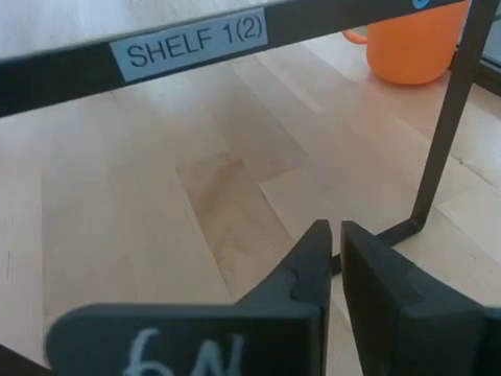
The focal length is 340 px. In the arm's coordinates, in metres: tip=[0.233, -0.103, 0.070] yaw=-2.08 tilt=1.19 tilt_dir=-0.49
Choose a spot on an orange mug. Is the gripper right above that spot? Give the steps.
Orange mug: pixel (410, 41)
Spot straight below the gripper: (326, 358)
Offset right in the image ~ 0.087 m
Offset up in the image ~ 0.247 m
Image right, in the arm's axes = (cos(yaw), sin(yaw)) = (cos(-2.08), sin(-2.08)) = (-0.487, -0.873)
Image up, in the arm's axes = (-sin(yaw), cos(yaw)) = (0.873, -0.487)
Move = offset right * image right + offset up * image up = 0.087 * (-0.487, -0.873) + 0.247 * (0.873, -0.487) = (0.173, -0.196) m
Target = tip + move = (0.233, -0.103) + (0.173, -0.196) = (0.406, -0.299) m
Distance to move = sqrt(0.173**2 + (-0.196)**2) = 0.261 m
Lined up (within 0.02 m)? 0.261 >= 0.02, so no
